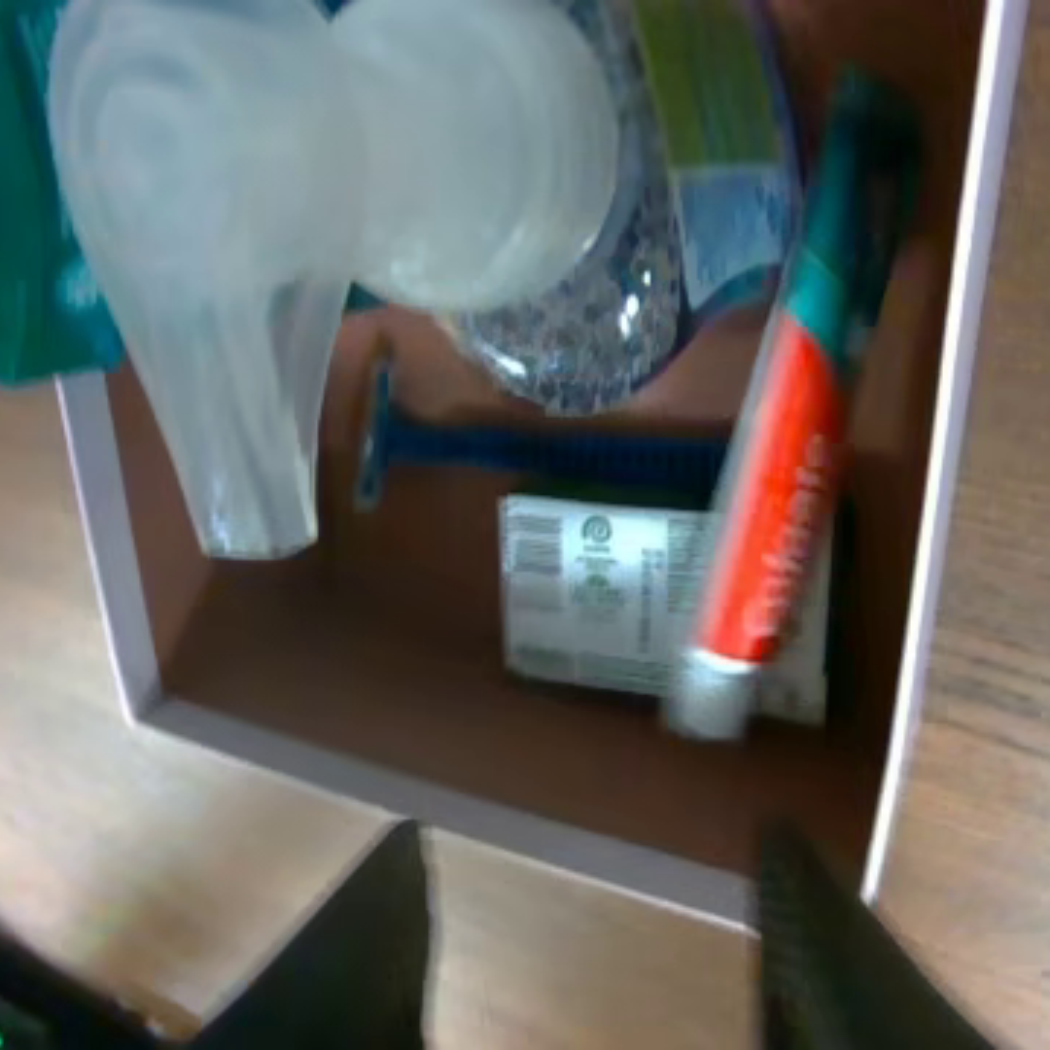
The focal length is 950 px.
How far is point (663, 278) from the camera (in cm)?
14.3
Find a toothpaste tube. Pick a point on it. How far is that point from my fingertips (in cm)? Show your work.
Where the fingertips would meet: pixel (564, 869), depth ≈ 9.5 cm
Toothpaste tube: pixel (780, 485), depth ≈ 20.2 cm
Ahead = object depth - fingertip depth = 20.2 - 9.5 = 10.7 cm
Right of the fingertips ≈ 4.6 cm
Down from the fingertips ≈ -4.3 cm
Distance = √(ahead² + right² + down²) = √(10.7² + 4.6² + (-4.3)²) = 12.4 cm
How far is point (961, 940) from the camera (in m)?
0.270
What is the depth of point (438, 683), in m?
0.271
